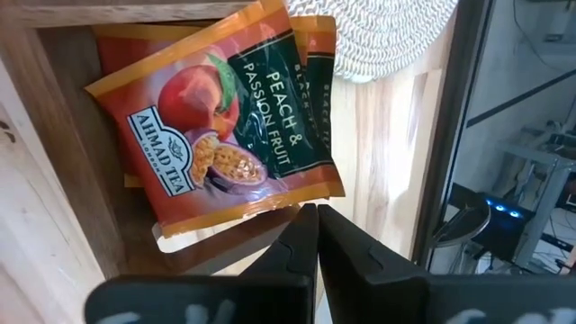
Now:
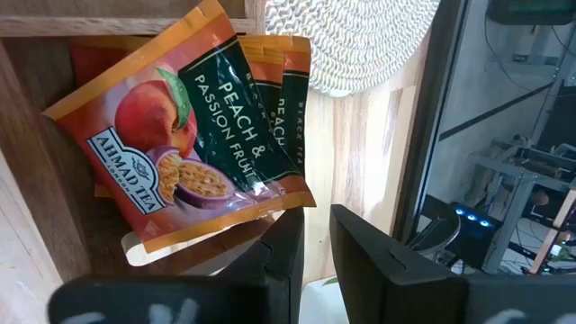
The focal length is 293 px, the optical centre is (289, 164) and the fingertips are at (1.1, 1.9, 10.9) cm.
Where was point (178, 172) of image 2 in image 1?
[213, 154]
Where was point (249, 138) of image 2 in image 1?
[289, 126]
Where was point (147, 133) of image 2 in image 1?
[188, 115]
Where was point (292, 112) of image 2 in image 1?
[318, 95]
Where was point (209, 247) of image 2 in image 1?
[236, 234]
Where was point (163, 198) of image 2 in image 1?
[193, 180]
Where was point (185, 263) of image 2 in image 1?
[214, 249]
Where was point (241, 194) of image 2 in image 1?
[272, 181]
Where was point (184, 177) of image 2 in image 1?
[219, 160]
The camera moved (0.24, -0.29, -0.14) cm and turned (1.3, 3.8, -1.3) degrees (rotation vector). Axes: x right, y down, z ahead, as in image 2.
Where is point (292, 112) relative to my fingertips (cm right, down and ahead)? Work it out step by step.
In image 1: (318, 95)
Lens distortion: small
Corrected for the turn = (318, 95) rotated by (-1.3, -3.8, 1.3) degrees = (300, 103)
Shift in y = 103 - 112 = -9 px, too small to triangulate
Estimated depth ≈ 10.2 cm
Right of the camera = (x - centre x) × depth / focal length = (292 - 289) × 10.2 / 293 = 0.1 cm
Down from the camera = (y - centre y) × depth / focal length = (112 - 164) × 10.2 / 293 = -1.8 cm
Offset = (right, down, depth) - fingertips = (0.1, -1.8, 10.2) - (1.1, 1.9, 10.9) = (-1.0, -3.7, -0.7) cm
Would the fingertips close on that exact spot? no
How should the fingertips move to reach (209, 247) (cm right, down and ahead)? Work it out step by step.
In image 1: (236, 234)
Lens distortion: small
Corrected for the turn = (236, 234) rotated by (-1.3, -3.8, 1.3) degrees = (214, 241)
Shift in y = 241 - 247 = -6 px, too small to triangulate
Estimated depth ≈ 11.0 cm
Right of the camera = (x - centre x) × depth / focal length = (209 - 289) × 11.0 / 293 = -3.0 cm
Down from the camera = (y - centre y) × depth / focal length = (247 - 164) × 11.0 / 293 = 3.1 cm
Offset = (right, down, depth) - fingertips = (-3.0, 3.1, 11.0) - (1.1, 1.9, 10.9) = (-4.1, 1.2, 0.1) cm
Would the fingertips close on that exact spot? maybe
